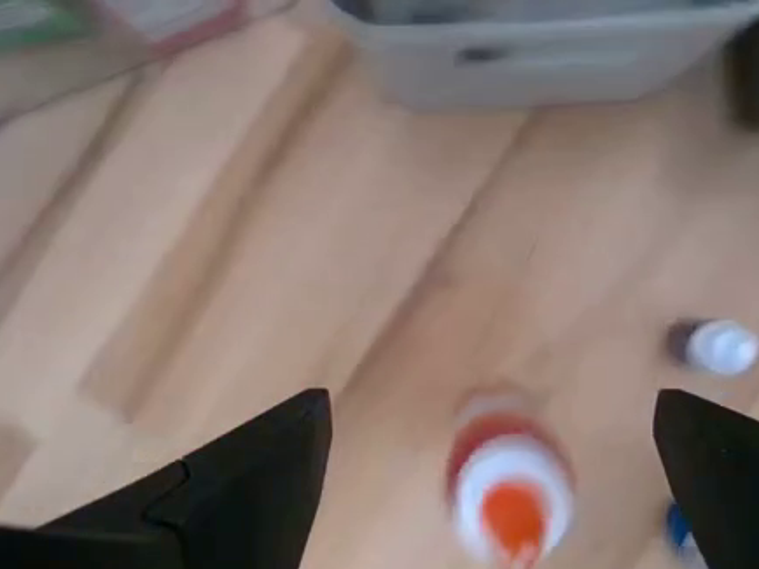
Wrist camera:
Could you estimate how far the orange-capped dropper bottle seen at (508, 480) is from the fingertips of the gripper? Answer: 33 millimetres
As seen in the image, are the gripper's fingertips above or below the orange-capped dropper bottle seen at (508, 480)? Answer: above
